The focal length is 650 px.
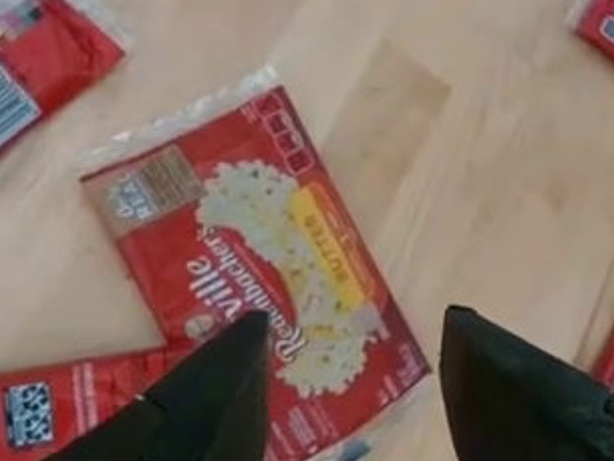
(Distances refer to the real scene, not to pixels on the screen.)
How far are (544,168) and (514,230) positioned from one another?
0.144 ft

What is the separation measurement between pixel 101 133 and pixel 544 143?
9.65 inches

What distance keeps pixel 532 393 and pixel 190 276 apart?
0.226 m

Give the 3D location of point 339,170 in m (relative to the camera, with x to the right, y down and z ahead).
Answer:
(0.016, -0.030, 0.330)

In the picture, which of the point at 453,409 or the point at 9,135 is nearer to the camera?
the point at 453,409

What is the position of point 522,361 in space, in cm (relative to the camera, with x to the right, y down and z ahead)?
(2.7, 1.6, 8.0)

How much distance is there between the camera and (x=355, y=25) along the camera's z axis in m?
0.344

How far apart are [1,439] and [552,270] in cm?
28.8

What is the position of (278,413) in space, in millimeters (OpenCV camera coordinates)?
(-13, 82, 291)

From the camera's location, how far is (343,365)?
0.306 meters

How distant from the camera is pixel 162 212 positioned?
283 mm

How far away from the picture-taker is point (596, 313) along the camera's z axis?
1.231ft

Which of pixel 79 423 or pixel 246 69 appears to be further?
pixel 246 69

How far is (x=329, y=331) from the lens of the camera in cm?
30.5

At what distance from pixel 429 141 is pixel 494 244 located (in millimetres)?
66

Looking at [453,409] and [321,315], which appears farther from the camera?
[321,315]

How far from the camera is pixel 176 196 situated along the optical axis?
0.287 m

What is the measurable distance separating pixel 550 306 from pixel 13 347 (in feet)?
0.903

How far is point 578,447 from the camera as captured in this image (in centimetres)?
6.3

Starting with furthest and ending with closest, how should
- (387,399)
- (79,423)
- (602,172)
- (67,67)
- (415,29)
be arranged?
(602,172) → (415,29) → (387,399) → (67,67) → (79,423)

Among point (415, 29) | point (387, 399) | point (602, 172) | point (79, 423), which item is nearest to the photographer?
point (79, 423)

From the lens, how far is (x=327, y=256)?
1.015 feet

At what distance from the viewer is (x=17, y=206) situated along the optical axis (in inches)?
10.86
